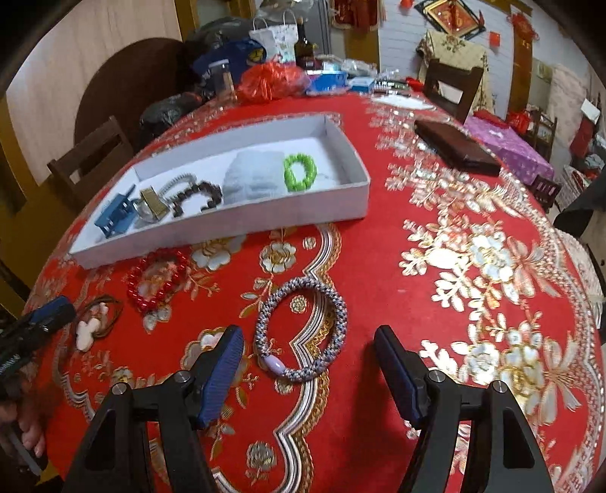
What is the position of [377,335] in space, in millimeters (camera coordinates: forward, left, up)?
(112, -37, -33)

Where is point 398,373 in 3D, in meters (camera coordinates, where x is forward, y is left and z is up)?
(0.082, -0.037, -0.042)

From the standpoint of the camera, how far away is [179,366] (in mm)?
124

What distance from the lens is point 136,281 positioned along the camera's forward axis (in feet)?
0.566

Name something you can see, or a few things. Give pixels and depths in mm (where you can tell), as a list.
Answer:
- blue-and-white braided bracelet [301, 328]
- dark bead bracelet [193, 197]
- pale grey cloth [252, 176]: 163 mm
- green bracelet [299, 170]
- dark wallet [456, 146]: 238 mm
- table [435, 212]: 184 mm

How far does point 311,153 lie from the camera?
270 mm

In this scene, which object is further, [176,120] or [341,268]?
[176,120]

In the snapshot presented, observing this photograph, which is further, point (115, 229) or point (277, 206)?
point (115, 229)

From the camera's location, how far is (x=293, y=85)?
21.16 inches

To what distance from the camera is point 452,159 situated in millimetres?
240

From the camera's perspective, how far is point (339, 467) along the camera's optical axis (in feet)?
0.274

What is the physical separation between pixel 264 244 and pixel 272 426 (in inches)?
5.09

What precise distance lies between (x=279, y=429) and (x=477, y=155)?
362 millimetres

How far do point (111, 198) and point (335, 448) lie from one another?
1.307ft

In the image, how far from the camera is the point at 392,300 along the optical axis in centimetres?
13.8

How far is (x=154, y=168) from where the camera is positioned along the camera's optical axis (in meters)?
0.307

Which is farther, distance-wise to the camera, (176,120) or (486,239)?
(176,120)
